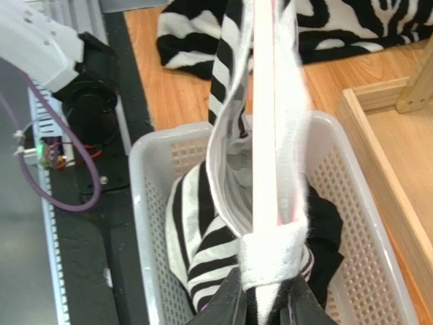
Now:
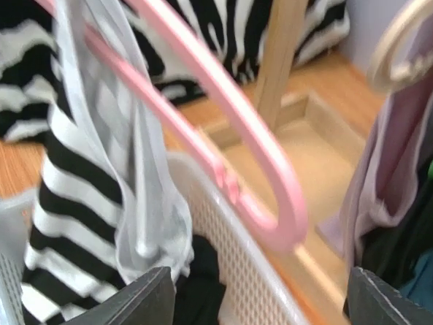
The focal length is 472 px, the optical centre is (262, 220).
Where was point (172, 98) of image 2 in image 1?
[329, 48]
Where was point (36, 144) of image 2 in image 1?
[192, 76]
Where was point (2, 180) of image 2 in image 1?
[157, 104]
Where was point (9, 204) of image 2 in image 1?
[162, 135]
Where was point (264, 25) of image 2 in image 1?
out of view
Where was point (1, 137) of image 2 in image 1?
[163, 63]
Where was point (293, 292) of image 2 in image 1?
[406, 277]
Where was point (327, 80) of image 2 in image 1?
out of view
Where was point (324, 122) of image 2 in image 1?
out of view
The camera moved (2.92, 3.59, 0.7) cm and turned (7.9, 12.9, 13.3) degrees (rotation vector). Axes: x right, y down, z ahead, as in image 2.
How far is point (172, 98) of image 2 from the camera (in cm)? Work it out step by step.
Match in image 1: (329, 48)
Lens distortion: small
With the camera's turn undone = (329, 48) rotated by (-7.9, -12.9, -13.3) degrees = (190, 120)
Parallax in y = 120 − 98 = 22 px
Pixels from centre = 120 − 220 = -100 px
Depth = (focal length × move down − pixels from centre × move ahead) / parallax = (472 × 3.59 − (-100) × 0.7) / 22 = (1694.48 − (-70)) / 22 = 1764.48 / 22 = 80.2 cm
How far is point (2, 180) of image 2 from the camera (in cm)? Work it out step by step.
Match in image 1: (157, 104)
Lens distortion: small
With the camera's turn undone = (157, 104) rotated by (-7.9, -12.9, -13.3) degrees = (23, 206)
Parallax in y = 206 − 180 = 26 px
Pixels from centre = 206 − 220 = -14 px
Depth = (focal length × move down − pixels from centre × move ahead) / parallax = (472 × 3.59 − (-14) × 0.7) / 26 = (1694.48 − (-9.8)) / 26 = 1704.28 / 26 = 65.5 cm
